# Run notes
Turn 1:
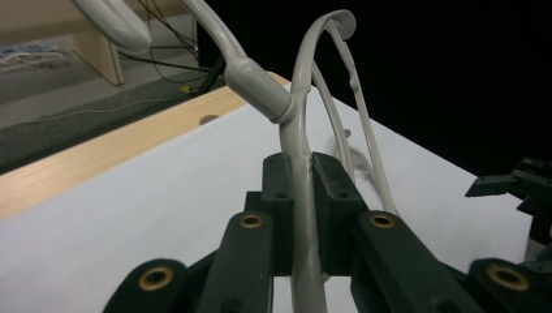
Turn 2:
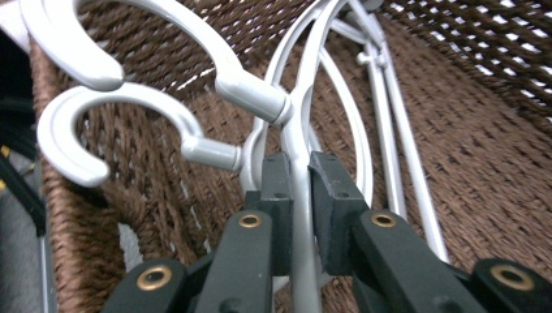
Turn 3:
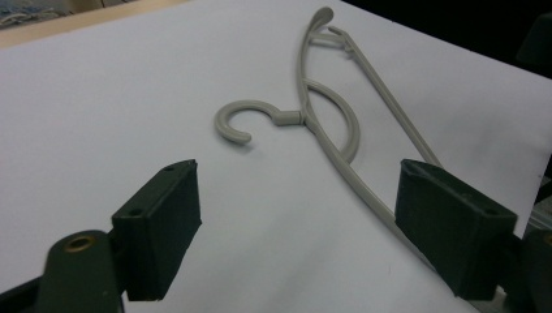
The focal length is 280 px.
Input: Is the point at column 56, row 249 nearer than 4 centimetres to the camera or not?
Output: no
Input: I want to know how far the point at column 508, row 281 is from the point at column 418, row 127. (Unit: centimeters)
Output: 25.6 centimetres
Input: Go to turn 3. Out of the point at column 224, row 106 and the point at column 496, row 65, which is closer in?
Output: the point at column 224, row 106
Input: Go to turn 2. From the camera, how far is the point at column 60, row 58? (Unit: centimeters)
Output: 7.5 centimetres
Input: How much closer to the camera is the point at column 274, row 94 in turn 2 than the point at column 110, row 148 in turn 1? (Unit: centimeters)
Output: 35.5 centimetres
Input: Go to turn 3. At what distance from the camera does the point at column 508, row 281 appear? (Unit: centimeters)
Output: 6.4 centimetres
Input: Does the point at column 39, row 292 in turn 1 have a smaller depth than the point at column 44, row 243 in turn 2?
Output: yes
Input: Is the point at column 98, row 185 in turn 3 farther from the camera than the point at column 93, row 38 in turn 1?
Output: no
